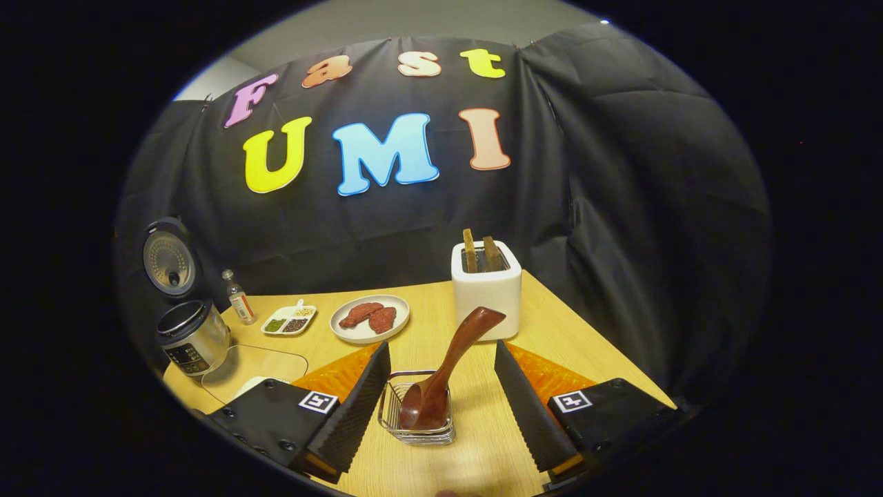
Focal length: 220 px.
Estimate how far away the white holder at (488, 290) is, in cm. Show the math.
True span ≈ 11.6 cm
Endpoints: (454, 293), (520, 288)
Span in pixels = √((520 − 454)² + (293 − 288)²) = 66 px
Depth = focal length × true span / span in pixels = 220 × 11.6 / 66 = 38.7 cm
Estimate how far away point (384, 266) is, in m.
0.752
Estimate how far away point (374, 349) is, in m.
0.122
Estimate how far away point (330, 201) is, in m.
0.654
